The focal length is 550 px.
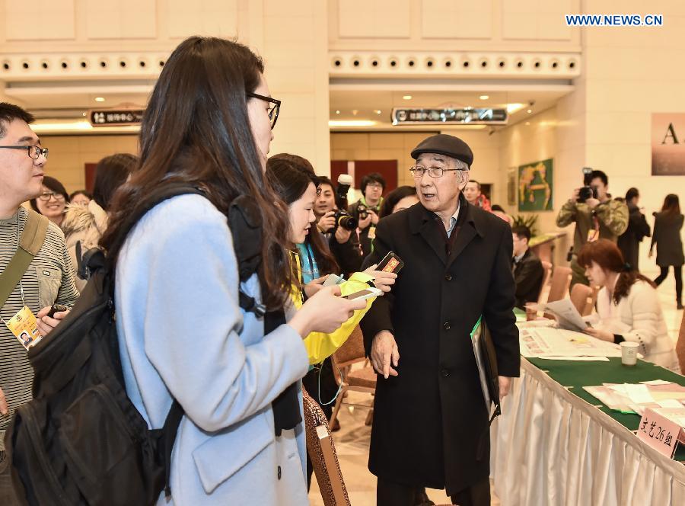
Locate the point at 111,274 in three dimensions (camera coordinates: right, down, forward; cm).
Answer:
(-39, 4, 91)

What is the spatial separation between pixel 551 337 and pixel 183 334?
2565 millimetres

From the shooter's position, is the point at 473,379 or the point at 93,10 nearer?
the point at 473,379

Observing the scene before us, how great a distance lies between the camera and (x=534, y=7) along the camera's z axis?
9.26 metres

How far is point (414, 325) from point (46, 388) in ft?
4.49

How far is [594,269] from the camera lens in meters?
3.19

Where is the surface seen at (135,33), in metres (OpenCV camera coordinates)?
(-3.36, -3.55, 8.88)

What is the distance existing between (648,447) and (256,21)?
8.73 metres

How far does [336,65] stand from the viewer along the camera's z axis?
30.2ft

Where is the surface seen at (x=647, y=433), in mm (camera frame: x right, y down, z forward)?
(904, 536, 1624)

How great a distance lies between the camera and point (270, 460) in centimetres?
94

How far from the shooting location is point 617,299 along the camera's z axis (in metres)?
3.06

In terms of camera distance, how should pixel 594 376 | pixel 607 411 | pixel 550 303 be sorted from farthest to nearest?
pixel 550 303
pixel 594 376
pixel 607 411

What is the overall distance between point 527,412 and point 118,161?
224 centimetres

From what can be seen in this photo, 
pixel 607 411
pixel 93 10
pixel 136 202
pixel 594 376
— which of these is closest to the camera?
pixel 136 202

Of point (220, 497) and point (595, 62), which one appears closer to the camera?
point (220, 497)

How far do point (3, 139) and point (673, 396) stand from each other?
2.41 meters

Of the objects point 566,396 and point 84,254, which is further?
point 566,396

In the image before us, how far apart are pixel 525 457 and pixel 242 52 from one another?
2.29 meters

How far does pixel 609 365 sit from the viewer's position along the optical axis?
2.42 m

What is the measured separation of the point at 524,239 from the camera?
4.77 m

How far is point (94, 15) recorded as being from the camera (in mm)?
8852

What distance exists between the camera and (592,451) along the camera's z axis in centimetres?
197
